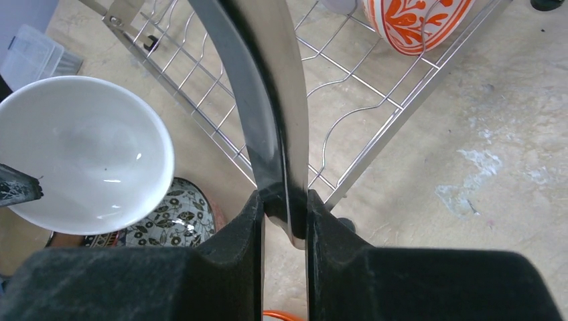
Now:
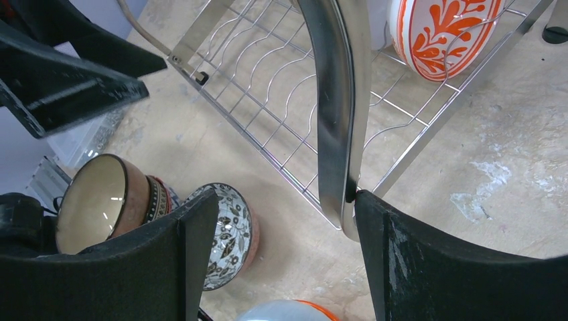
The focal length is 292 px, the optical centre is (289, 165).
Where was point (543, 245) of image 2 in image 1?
[532, 243]
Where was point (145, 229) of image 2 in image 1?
on the gripper
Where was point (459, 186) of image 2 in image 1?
[445, 177]
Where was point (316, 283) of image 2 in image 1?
[290, 283]
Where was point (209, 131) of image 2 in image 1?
[165, 111]
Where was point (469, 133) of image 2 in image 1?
[458, 117]
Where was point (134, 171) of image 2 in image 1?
hidden
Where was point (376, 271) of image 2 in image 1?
on the gripper
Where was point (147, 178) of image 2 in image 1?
hidden
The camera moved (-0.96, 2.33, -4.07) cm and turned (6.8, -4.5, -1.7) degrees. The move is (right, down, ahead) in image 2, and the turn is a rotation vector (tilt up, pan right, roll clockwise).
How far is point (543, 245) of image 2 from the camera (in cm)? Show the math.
Same point in image 1: (532, 243)
Lens distortion: small
Without the rotation = (532, 243) rotated by (-6.8, 4.5, 1.7) degrees = (583, 298)
Disparity in y = 298 - 245 = 53 px
Pixels from centre = 298 - 165 = 133 px
Depth = (focal length * move down - pixels from centre * move ahead) / disparity = (292 * 2.33 - 133 * (-4.07)) / 53 = (680.36 - (-541.31)) / 53 = 1221.67 / 53 = 23.1 cm
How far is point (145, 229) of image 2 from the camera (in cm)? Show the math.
Same point in image 1: it moves with the camera, so can't triangulate
Depth: about 9.2 cm
